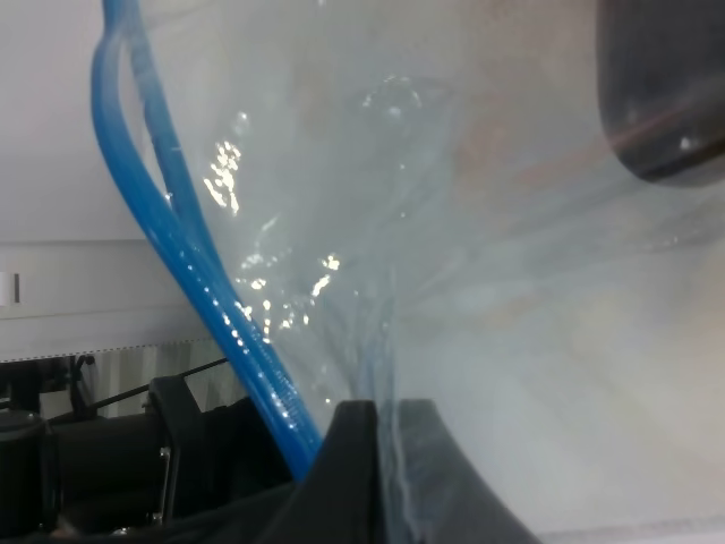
the spot at pixel (85, 178)/the spot at pixel (630, 394) closer to camera - The spot at pixel (630, 394).
3D dist the spot at pixel (165, 416) to the spot at pixel (52, 331) - 123.0 cm.
the spot at pixel (70, 330) compared to the spot at pixel (165, 416), nearer - The spot at pixel (165, 416).
the spot at pixel (199, 492) depth from viewpoint - 66.1 cm.
far object the spot at pixel (683, 411) vs the spot at pixel (52, 331) - The spot at pixel (52, 331).
